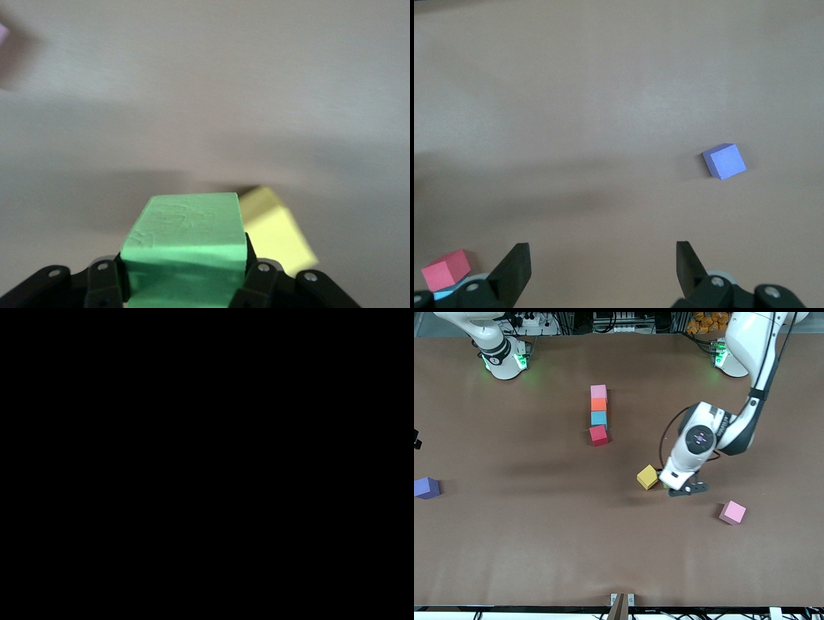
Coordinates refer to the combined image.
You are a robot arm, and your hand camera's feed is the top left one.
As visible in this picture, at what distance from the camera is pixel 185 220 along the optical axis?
13.2 centimetres

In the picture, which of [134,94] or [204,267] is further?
[134,94]

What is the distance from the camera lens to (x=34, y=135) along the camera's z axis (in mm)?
243

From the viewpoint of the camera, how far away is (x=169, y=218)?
0.447ft

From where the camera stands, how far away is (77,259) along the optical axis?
0.268 metres

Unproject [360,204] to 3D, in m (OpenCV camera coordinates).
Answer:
(0.162, 0.050, 0.261)

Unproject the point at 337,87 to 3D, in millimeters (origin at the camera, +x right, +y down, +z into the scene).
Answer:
(126, -67, 239)

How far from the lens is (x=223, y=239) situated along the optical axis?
4.53 inches

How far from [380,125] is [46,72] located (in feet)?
1.079

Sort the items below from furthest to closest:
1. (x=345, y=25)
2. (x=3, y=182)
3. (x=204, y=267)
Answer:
1. (x=3, y=182)
2. (x=345, y=25)
3. (x=204, y=267)

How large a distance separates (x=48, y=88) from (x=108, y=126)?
6.6 centimetres

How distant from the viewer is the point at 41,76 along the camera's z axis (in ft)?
0.766

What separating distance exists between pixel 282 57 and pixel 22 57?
24.4 cm

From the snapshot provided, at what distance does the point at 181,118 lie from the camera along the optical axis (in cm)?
24.2

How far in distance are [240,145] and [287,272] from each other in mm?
121

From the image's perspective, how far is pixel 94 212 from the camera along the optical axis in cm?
25.9

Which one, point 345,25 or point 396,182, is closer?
point 345,25
